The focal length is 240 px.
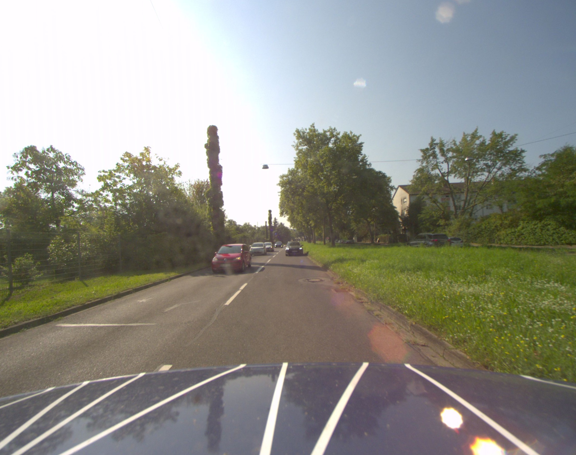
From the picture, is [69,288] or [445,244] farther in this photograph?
[445,244]

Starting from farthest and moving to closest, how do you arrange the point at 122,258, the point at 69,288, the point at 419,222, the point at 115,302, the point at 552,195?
the point at 419,222 > the point at 552,195 > the point at 122,258 > the point at 69,288 > the point at 115,302

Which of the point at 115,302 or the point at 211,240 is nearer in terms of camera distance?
the point at 115,302

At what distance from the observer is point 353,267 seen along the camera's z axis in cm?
1024

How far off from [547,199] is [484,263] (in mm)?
21869

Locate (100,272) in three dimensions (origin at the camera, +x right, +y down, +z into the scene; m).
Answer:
(-11.14, 2.69, 13.82)

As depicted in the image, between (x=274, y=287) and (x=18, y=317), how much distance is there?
6417 millimetres

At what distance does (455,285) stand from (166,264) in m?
14.6

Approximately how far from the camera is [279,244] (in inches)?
2257

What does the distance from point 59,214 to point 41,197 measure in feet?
6.26

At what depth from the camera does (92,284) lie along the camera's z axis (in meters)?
9.56

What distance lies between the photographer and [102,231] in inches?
524

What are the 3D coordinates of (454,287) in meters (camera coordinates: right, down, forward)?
(4.04, 1.46, 5.73)

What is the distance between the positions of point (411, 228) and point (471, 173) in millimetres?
24882

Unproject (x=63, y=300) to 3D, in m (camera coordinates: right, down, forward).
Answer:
(-6.59, 2.15, 6.79)

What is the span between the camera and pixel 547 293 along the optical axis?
505 centimetres

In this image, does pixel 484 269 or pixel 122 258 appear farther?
pixel 122 258

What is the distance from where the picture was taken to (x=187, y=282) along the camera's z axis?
32.9 feet

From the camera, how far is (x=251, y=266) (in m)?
14.8

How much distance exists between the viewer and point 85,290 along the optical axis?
8.38 meters

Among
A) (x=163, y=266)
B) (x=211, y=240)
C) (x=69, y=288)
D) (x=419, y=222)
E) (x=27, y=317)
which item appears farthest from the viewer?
(x=419, y=222)

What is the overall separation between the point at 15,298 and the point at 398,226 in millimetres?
73290

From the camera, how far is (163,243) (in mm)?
14550
